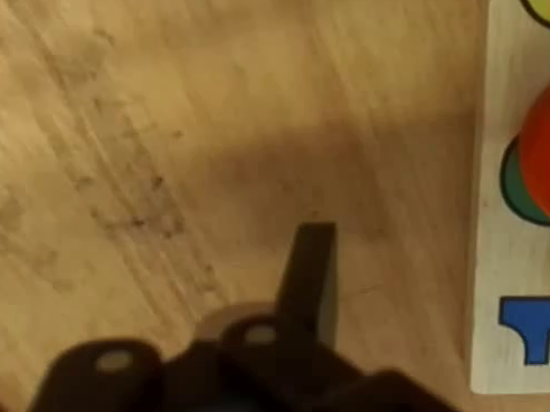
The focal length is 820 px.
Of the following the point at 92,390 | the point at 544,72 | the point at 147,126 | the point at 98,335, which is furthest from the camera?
the point at 98,335

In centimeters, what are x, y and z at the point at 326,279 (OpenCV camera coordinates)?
(0.9, 1.2, 13.6)

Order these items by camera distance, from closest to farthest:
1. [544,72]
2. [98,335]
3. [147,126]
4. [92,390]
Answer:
1. [92,390]
2. [544,72]
3. [147,126]
4. [98,335]

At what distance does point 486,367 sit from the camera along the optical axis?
0.654 feet

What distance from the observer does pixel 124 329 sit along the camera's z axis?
212mm

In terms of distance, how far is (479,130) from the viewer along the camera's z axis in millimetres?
178

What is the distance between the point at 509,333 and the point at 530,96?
6.0cm

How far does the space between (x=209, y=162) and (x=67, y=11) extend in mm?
44

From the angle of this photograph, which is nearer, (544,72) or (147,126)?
(544,72)

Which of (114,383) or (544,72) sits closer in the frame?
(114,383)

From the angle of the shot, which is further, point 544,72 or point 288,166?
point 288,166

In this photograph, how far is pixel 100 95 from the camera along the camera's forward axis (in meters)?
0.188

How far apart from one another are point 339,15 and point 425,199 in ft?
0.159

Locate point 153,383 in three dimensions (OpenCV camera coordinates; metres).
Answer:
(-0.015, 0.022, 0.111)

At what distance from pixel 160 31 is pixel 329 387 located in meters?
0.103

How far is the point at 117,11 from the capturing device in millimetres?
180

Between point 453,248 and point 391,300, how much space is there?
2.0 centimetres

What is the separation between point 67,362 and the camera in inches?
4.48

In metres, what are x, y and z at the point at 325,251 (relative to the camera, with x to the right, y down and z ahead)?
(0.009, 0.008, 0.142)

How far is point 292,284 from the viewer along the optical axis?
0.433 feet

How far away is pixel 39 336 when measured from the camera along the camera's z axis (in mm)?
214

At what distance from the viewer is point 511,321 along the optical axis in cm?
19.3

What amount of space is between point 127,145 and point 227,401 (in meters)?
0.091
